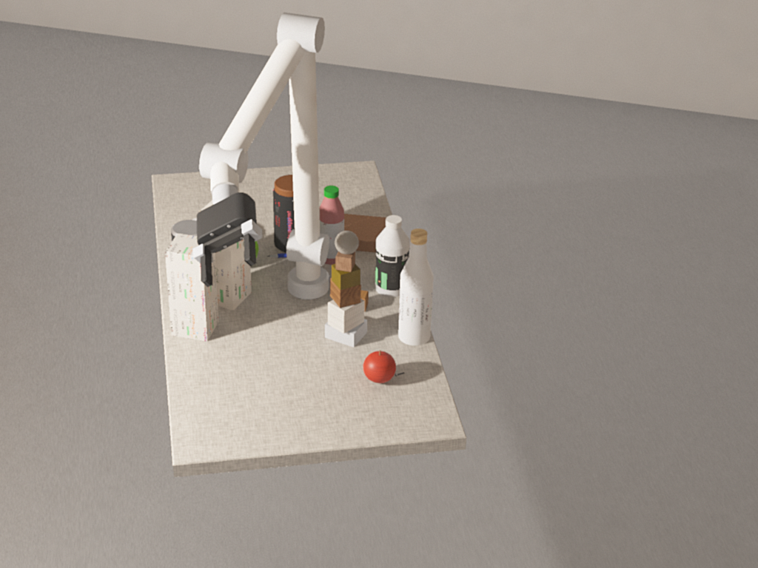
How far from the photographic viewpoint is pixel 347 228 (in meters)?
2.952

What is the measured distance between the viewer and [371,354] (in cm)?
256.1

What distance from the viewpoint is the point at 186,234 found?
2744 mm

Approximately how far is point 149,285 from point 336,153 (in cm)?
91.6

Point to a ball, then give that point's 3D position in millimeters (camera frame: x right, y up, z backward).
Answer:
(346,242), at (-58, 75, -2552)

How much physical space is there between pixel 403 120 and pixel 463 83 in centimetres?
35.7

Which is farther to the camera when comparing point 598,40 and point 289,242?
point 598,40

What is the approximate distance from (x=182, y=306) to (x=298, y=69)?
1.621 ft

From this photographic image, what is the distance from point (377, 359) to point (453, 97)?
255.4cm

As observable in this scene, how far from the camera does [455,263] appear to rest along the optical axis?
4.102 m

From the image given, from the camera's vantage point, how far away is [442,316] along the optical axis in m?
3.888

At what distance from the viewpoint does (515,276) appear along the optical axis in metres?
4.053

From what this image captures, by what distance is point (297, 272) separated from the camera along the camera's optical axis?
2.781m

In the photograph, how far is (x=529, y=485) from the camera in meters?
3.337

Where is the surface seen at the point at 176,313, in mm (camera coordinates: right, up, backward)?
(-376, -56, -2648)

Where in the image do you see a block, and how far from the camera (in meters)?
[346,316], 2.625 meters

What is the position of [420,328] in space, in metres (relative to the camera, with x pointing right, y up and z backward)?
(0.076, -0.082, -2.650)

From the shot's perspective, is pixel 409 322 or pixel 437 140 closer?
pixel 409 322

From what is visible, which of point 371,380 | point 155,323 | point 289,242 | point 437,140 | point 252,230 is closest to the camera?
point 252,230
